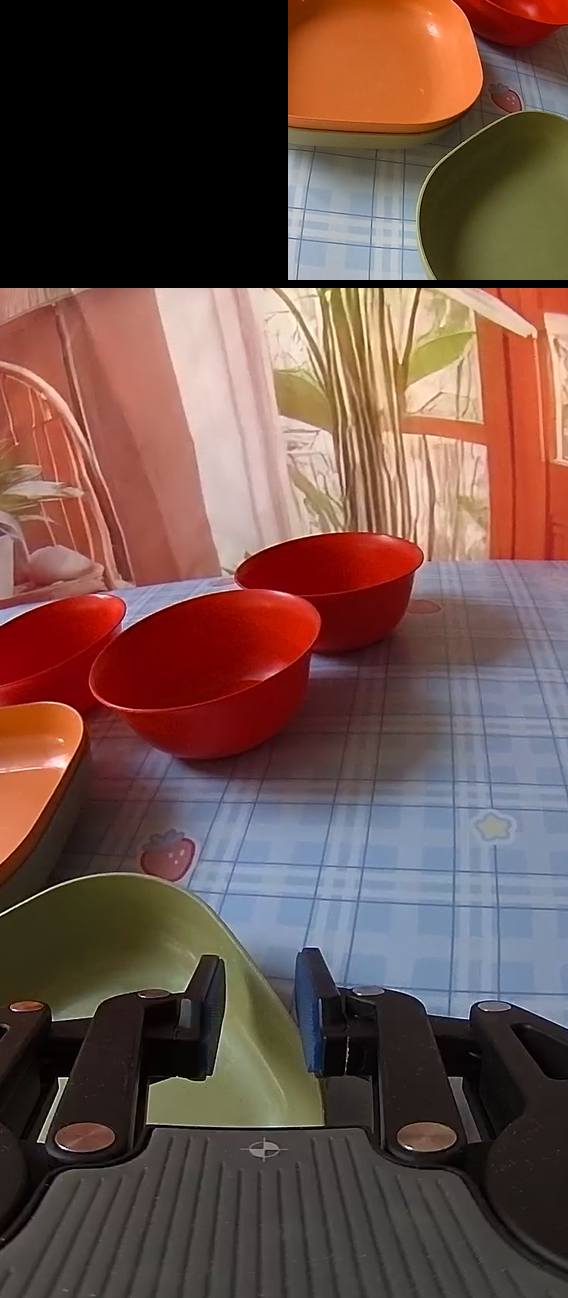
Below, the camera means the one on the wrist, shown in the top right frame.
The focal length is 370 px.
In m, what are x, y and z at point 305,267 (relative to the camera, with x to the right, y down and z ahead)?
(-0.055, 0.053, 0.151)

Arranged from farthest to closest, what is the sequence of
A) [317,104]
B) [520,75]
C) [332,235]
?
[520,75] > [317,104] > [332,235]

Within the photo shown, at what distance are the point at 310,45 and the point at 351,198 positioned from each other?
0.349 ft

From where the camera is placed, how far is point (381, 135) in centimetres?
16.2

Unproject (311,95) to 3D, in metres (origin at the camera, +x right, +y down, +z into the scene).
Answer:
(-0.065, -0.026, 0.202)

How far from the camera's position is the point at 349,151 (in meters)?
0.191

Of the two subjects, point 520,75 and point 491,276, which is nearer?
point 491,276

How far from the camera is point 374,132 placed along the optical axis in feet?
0.529

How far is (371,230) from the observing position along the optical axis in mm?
169

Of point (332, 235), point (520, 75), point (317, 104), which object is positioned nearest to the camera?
point (332, 235)

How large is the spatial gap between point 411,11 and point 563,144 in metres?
0.138

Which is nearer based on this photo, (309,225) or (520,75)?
(309,225)

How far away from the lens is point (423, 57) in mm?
239

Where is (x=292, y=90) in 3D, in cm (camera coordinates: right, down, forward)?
(-7.6, -3.0, 20.0)

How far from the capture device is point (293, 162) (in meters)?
0.179

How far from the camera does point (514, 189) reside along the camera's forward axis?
7.60 inches

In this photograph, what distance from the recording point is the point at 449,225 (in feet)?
0.564

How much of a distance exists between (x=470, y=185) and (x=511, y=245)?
3.7cm

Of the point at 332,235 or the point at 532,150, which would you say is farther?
the point at 532,150

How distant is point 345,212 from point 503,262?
0.262 feet

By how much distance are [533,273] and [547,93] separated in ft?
0.469

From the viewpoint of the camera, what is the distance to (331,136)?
159mm

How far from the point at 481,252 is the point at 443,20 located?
154 millimetres
